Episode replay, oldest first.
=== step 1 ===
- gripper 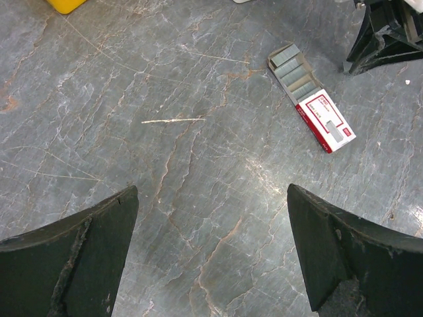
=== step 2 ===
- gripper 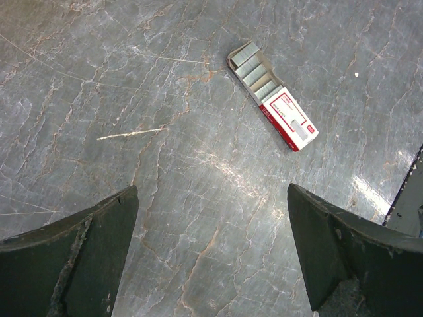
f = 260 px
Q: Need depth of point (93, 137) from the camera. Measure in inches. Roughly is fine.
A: 10
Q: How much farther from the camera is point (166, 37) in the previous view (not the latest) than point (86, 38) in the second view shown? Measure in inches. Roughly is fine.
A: 2
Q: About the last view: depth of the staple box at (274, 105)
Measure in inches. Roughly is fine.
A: 12
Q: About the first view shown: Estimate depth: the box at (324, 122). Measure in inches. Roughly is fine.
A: 12
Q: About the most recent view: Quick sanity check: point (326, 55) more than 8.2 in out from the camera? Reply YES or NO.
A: YES
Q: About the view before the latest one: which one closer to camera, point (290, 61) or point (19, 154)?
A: point (19, 154)
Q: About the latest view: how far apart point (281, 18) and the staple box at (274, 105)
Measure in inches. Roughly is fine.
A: 5
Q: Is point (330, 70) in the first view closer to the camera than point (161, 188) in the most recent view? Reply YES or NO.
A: NO
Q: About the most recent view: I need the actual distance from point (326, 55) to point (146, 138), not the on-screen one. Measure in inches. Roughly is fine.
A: 10
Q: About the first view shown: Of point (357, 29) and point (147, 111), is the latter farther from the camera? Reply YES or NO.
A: NO
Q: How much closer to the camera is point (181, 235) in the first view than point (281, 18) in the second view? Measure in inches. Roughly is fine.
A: 2
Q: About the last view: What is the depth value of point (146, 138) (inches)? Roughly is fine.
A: 10
